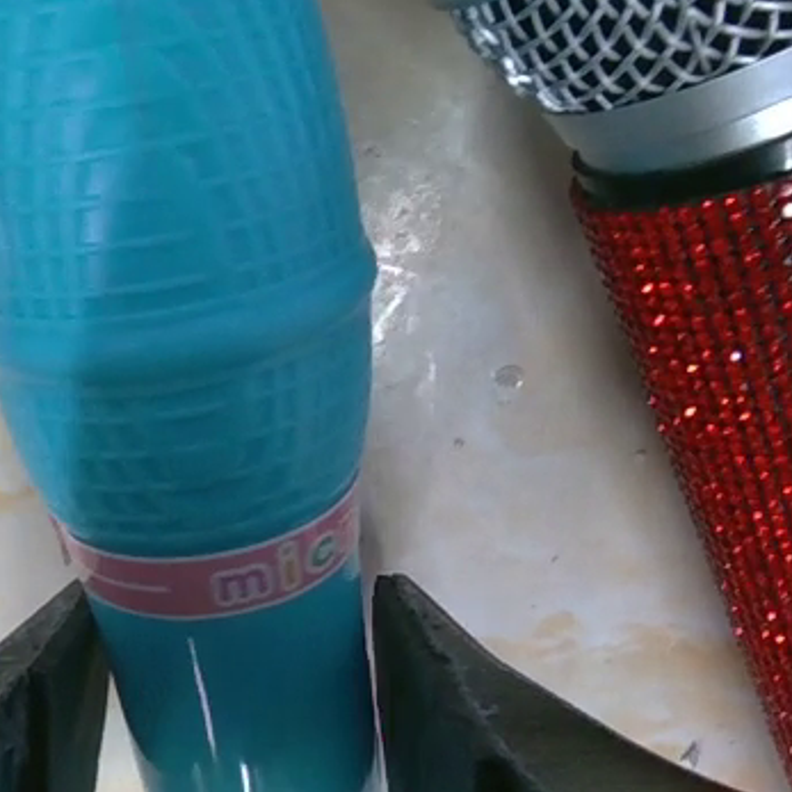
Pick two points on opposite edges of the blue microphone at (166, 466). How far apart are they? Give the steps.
Real size ≈ 3.7 cm
Opposite edges: (37, 487), (366, 434)
Size in the image = √((366 − 37)² + (487 − 434)²) = 333 px
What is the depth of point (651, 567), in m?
0.160
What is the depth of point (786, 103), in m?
0.091
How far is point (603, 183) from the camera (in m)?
0.108
